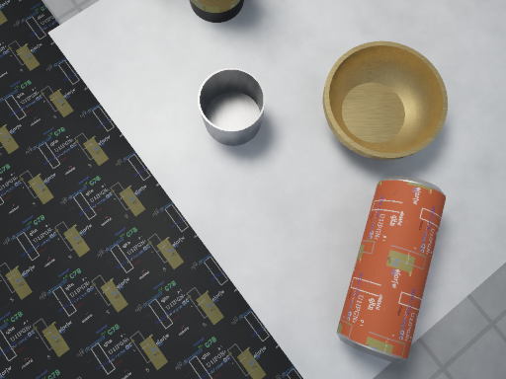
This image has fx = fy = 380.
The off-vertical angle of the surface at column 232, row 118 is 90°.
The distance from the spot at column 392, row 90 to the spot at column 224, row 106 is 15.6 centimeters.
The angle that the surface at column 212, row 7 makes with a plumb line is 0°.
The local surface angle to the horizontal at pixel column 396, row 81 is 39°.
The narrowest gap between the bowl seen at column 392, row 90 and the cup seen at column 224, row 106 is 5.0 centimeters.
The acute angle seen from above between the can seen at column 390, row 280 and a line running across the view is 72°.
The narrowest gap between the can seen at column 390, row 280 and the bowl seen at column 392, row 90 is 1.5 centimeters.
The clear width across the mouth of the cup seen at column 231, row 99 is 5.2 centimeters.
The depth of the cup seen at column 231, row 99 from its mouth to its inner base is 4.0 centimeters.
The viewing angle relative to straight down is 10°.
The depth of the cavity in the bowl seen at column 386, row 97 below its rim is 3.2 centimeters.
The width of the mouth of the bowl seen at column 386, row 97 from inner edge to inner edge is 9.6 centimeters.
